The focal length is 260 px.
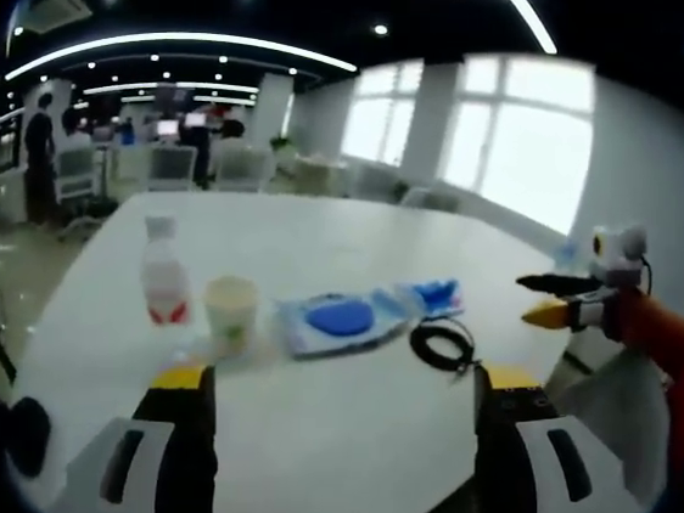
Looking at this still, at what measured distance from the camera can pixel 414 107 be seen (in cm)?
308.6

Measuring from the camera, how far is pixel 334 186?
3324 mm

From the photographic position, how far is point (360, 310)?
1.385 ft

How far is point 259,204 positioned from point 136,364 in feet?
2.570

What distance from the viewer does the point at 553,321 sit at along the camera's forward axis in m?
0.200

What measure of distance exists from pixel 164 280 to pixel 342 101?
532.9cm

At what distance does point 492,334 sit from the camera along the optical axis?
437mm

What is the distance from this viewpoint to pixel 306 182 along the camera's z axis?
3.606m

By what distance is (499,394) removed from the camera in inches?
2.96

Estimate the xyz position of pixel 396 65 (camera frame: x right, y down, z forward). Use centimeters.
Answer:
(88.0, -313.5, 330.6)

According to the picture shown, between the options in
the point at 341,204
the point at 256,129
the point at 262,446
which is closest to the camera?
the point at 262,446

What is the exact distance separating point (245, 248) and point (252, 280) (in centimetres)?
13.9

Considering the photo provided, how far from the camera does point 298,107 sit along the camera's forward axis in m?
6.081

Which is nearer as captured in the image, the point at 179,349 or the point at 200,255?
the point at 179,349

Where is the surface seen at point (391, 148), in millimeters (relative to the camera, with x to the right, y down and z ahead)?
(729, -1599, 3557)

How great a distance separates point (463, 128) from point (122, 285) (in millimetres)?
3251

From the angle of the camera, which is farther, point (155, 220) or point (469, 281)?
point (469, 281)
